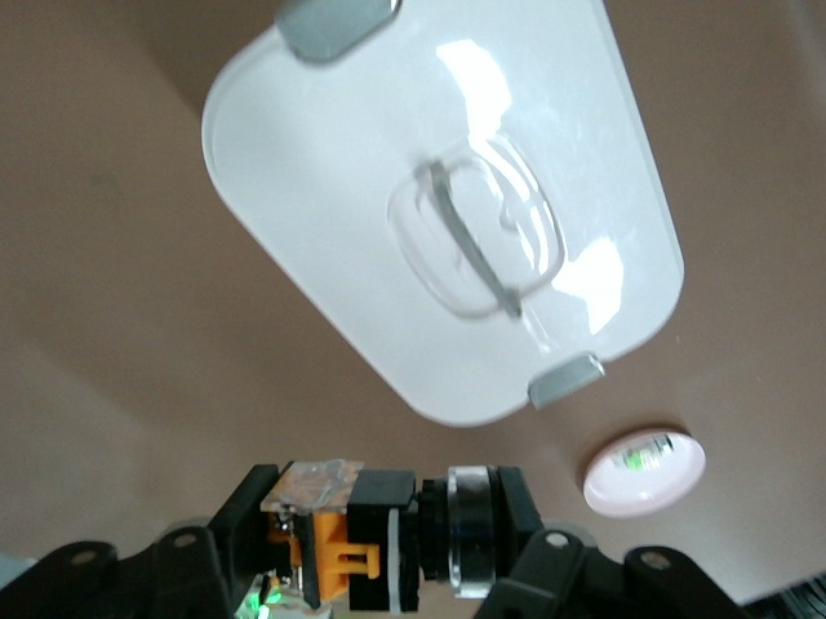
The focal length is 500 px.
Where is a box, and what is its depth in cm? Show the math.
Location: (336, 155)
Endpoints: (265, 251), (646, 134)
Apparent span = √((646 - 265)² + (251 - 134)²) = 399 px
Physical span ≈ 24.7 cm
Distance from the camera = focal length · physical span / apparent span = 500 · 24.7 / 399 = 31.0 cm
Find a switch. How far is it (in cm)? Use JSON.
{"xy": [323, 556], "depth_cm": 12.6}
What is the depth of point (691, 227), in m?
0.53
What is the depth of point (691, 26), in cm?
41.5
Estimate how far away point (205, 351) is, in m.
0.53
